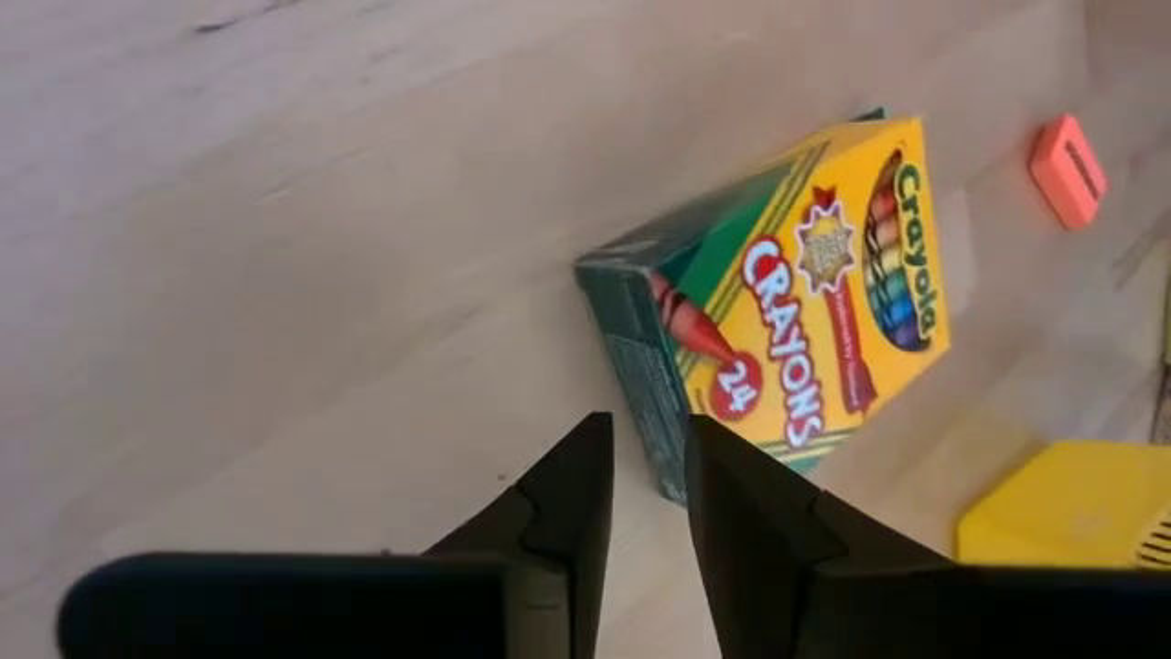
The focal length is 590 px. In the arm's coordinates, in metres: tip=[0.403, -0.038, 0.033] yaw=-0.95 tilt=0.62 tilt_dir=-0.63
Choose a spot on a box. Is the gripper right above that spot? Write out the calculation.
Box: pixel (765, 293)
Spot straight below the gripper: (541, 393)
Gap right in the picture ≈ 0.043 m
Gap up in the picture ≈ 0.024 m
Picture right, in the arm's axes = (cos(yaw), sin(yaw)) = (cos(-0.95), sin(-0.95)) = (0.582, -0.813)
Picture up, in the arm's axes = (-sin(yaw), cos(yaw)) = (0.813, 0.582)
Move = gap right × picture right + gap up × picture up = 0.043 × (0.582, -0.813) + 0.024 × (0.813, 0.582) = (0.045, -0.021) m
New position = tip + move = (0.403, -0.038) + (0.045, -0.021) = (0.448, -0.059) m
Distance to move = √(0.045² + (-0.021)²) = 0.050 m
Lined up (within 0.02 m)? 0.050 ≥ 0.02, so no
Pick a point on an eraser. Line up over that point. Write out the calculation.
Eraser: pixel (1067, 171)
Spot straight below the gripper: (541, 393)
Gap right in the picture ≈ 0.235 m
Gap up in the picture ≈ 0.063 m
Picture right, in the arm's axes = (cos(yaw), sin(yaw)) = (cos(-0.95), sin(-0.95)) = (0.582, -0.813)
Picture up, in the arm's axes = (-sin(yaw), cos(yaw)) = (0.813, 0.582)
Move = gap right × picture right + gap up × picture up = 0.235 × (0.582, -0.813) + 0.063 × (0.813, 0.582) = (0.188, -0.154) m
New position = tip + move = (0.403, -0.038) + (0.188, -0.154) = (0.591, -0.192) m
Distance to move = √(0.188² + (-0.154)²) = 0.243 m
Lined up already (within 0.02 m)? 0.243 ≥ 0.02, so no
